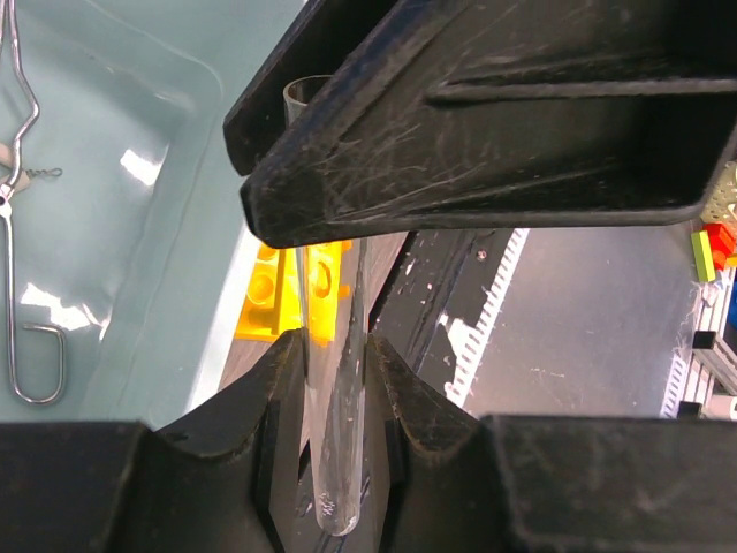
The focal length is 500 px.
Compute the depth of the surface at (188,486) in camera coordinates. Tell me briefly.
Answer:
Approximately 4.1 centimetres.
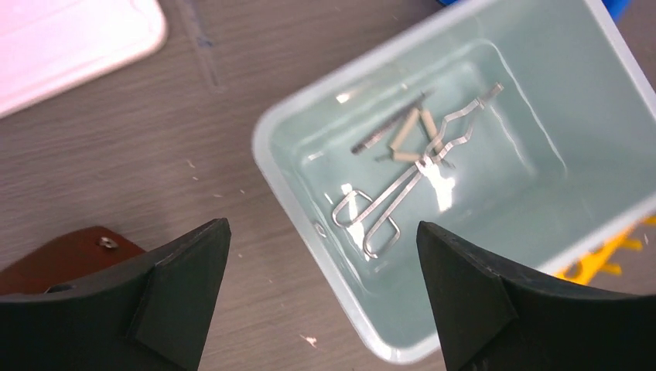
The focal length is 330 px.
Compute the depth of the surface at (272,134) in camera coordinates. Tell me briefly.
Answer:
Approximately 24.5 centimetres.
